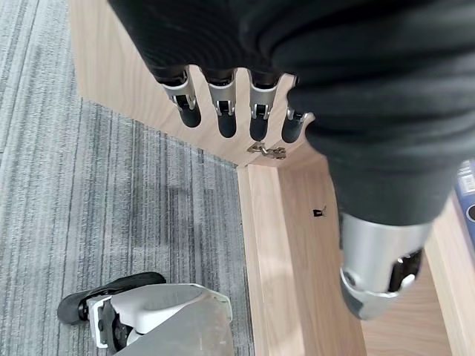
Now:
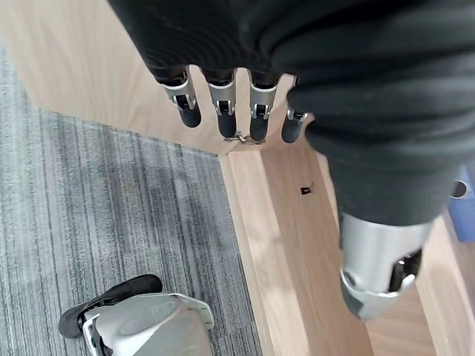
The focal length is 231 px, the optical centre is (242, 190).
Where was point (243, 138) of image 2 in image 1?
[265, 150]
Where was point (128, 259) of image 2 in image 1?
[138, 253]
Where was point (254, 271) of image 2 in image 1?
[259, 286]
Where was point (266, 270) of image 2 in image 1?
[271, 286]
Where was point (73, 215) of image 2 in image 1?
[93, 201]
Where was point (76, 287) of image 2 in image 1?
[82, 272]
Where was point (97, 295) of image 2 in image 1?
[101, 284]
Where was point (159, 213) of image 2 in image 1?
[174, 212]
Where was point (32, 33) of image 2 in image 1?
[100, 24]
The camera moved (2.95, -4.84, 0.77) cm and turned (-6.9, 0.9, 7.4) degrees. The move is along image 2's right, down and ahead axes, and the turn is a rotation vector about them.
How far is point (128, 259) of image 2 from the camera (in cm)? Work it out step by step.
Match in image 1: (138, 253)
Lens distortion: small
With the camera's turn undone = (138, 253) rotated by (6.9, -0.9, -7.4) degrees = (144, 237)
Parallax in y = 237 - 259 = -22 px
Pixels from centre = 237 - 190 = 47 px
Depth = (focal length * move down - pixels from centre * move ahead) / parallax = (231 * (-4.84) - 47 * 0.77) / (-22) = (-1118.04 - 36.19) / (-22) = -1154.23 / (-22) = 52.5 cm
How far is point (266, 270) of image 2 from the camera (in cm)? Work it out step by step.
Match in image 1: (271, 286)
Lens distortion: small
With the camera's turn undone = (271, 286) rotated by (6.9, -0.9, -7.4) degrees = (276, 251)
Parallax in y = 251 - 270 = -19 px
Pixels from centre = 251 - 190 = 61 px
Depth = (focal length * move down - pixels from centre * move ahead) / parallax = (231 * (-4.84) - 61 * 0.77) / (-19) = (-1118.04 - 46.97) / (-19) = -1165.01 / (-19) = 61.3 cm
